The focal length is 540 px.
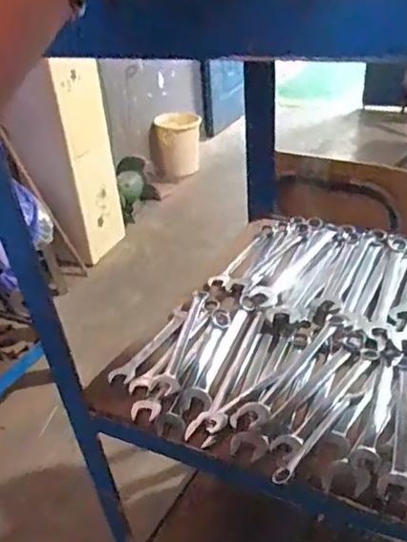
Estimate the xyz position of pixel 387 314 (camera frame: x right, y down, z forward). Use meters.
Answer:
(0.270, 0.067, 0.805)

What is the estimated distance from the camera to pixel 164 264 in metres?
2.314

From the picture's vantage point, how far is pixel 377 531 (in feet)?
1.688

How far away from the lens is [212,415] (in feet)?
2.149

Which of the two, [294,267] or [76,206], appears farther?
[76,206]

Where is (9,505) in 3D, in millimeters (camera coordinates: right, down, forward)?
(-504, 599, 1300)

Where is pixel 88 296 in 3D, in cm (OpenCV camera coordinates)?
(-48.1, 11.5, 228.3)

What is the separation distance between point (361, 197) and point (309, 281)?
0.317 meters

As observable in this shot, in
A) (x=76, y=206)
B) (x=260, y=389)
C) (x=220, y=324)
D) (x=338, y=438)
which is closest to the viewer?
(x=338, y=438)

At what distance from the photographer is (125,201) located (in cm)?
260.1

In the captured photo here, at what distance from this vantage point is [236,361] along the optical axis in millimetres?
750

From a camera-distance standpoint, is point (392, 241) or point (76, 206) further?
point (76, 206)

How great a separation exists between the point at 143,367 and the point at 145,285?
1.514 metres

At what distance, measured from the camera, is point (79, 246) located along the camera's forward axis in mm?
2414

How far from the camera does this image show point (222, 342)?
0.780 metres

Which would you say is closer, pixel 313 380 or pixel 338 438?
pixel 338 438

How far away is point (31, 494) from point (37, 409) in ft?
0.859

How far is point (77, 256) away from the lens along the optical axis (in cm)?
239.7

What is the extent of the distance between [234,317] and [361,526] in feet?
1.228

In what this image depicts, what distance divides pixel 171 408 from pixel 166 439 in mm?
49

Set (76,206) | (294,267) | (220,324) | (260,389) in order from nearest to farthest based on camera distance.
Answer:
(260,389), (220,324), (294,267), (76,206)

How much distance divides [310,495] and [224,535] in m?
0.107

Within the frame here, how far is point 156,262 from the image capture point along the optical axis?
233.3 centimetres
